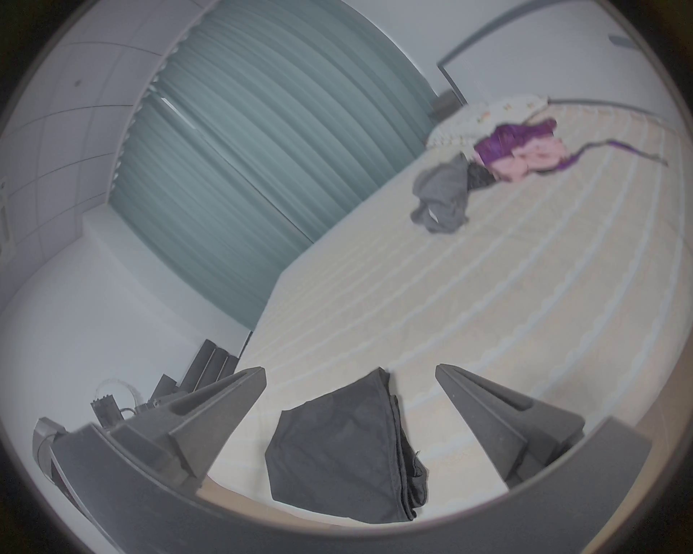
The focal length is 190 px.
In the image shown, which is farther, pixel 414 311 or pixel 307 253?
pixel 307 253

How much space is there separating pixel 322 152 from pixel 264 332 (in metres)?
1.385

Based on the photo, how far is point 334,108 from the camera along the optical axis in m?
1.143

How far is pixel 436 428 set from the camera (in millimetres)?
190

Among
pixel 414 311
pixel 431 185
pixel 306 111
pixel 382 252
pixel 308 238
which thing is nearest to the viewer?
pixel 414 311

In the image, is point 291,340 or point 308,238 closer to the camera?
point 291,340

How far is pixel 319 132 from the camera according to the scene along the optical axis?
1.250 meters

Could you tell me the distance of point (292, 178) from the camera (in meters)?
1.446

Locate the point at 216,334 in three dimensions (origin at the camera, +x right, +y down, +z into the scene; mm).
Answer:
(-1640, 719, 2006)

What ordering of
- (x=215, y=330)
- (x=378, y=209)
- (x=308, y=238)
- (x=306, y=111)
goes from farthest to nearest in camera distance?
(x=215, y=330) > (x=308, y=238) > (x=306, y=111) > (x=378, y=209)

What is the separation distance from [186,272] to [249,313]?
97.0 cm

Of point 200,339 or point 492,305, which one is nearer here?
point 492,305

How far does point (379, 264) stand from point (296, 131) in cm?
140.0

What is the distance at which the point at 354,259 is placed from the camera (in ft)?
2.313

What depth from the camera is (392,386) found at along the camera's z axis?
280 millimetres

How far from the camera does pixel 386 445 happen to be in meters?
0.205

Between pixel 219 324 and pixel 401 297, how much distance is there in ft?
8.275

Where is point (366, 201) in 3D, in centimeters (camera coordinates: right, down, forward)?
(13.9, -51.6, 121.3)

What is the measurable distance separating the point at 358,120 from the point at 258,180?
38.36 inches

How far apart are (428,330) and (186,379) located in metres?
2.377

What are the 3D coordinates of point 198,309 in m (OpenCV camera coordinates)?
(-1.871, 0.409, 1.974)

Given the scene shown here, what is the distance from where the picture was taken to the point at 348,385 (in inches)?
13.12

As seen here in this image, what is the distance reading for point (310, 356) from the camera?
0.490 metres
